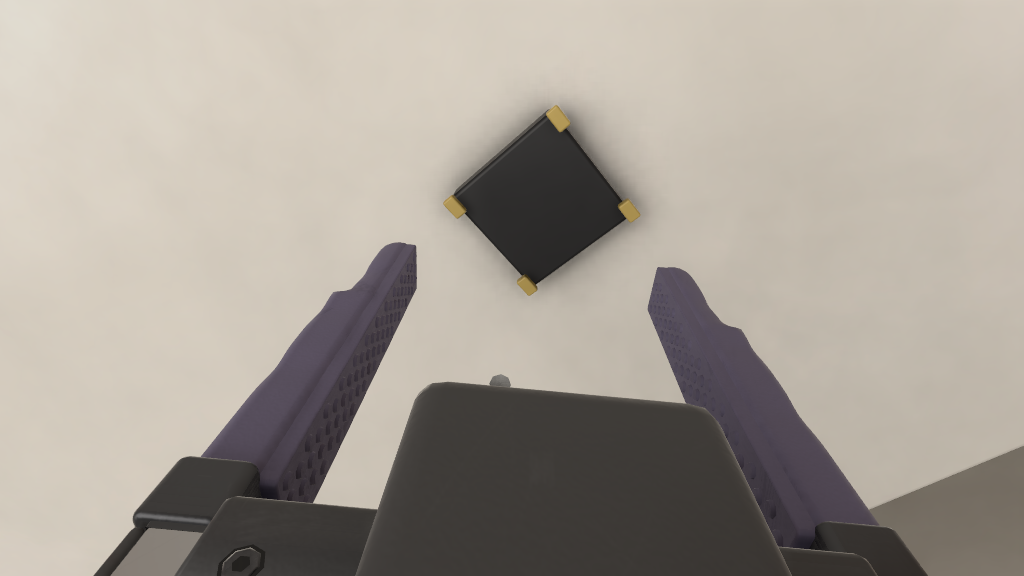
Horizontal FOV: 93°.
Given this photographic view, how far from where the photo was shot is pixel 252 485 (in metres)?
0.074

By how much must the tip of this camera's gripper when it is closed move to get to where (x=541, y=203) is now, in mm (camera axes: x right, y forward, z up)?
(6, 55, 35)

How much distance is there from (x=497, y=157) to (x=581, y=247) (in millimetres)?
58

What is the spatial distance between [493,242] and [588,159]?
58 mm

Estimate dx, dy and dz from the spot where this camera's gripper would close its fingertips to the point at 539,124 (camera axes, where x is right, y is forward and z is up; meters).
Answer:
(0.004, 0.039, 0.066)

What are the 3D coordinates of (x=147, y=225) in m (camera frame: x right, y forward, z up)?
(-0.189, 0.252, 0.032)

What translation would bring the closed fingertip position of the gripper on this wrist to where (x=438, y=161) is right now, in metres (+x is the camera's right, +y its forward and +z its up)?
(-0.042, 0.062, 0.056)

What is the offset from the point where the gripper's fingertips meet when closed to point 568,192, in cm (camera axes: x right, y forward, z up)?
(1.8, 5.2, 4.0)

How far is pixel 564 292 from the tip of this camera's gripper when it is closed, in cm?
9.4

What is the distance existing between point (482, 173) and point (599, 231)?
0.060 meters

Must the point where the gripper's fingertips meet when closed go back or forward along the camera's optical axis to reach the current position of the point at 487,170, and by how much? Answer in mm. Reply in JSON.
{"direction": "forward", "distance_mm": 49}

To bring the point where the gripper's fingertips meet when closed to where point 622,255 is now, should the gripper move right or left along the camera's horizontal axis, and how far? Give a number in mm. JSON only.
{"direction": "right", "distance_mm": 49}

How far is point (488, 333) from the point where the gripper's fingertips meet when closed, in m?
0.111

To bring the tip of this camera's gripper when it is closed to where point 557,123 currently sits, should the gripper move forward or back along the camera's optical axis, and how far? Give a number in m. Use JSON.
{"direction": "forward", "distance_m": 0.035}

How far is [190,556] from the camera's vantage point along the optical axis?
5.4cm

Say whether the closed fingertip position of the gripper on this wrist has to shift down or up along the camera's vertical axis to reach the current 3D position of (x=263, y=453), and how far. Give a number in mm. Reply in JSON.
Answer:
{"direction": "down", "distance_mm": 31}

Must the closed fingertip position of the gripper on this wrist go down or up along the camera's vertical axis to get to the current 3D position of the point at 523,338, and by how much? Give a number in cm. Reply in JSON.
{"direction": "down", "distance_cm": 3.2}

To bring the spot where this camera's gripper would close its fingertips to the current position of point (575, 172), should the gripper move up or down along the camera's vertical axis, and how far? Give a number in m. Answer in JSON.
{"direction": "up", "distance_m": 0.048}

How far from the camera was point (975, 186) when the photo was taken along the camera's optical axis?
8.87 inches

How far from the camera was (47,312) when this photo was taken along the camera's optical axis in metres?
0.280
